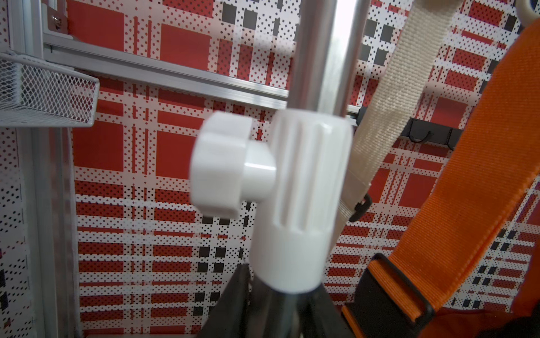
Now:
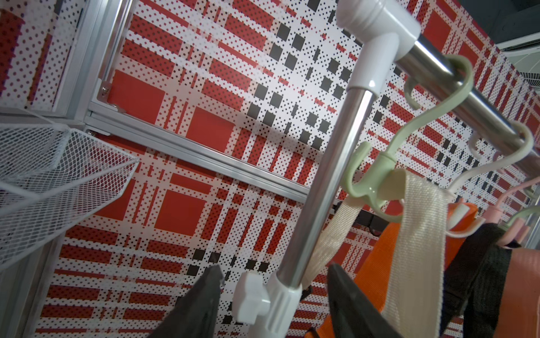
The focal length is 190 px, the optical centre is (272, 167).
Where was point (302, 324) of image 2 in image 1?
[344, 270]
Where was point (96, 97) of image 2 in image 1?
[47, 27]
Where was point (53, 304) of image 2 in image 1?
[86, 259]
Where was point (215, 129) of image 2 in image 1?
[189, 46]
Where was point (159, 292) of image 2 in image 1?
[180, 243]
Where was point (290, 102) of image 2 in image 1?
out of view
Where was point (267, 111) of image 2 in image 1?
[245, 10]
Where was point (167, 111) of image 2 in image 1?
[132, 38]
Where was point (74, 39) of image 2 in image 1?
out of view
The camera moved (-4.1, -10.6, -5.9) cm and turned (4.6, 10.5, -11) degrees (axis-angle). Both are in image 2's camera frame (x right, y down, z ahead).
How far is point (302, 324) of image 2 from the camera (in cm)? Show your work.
Same point in image 1: (344, 270)
Lens distortion: small, but non-square pixels can throw off triangulation
Depth by eye ≈ 49.2 cm
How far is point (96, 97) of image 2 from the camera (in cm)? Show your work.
Same point in image 1: (47, 27)
Lens distortion: small, but non-square pixels can throw off triangulation
Depth by eye ≈ 25.0 cm
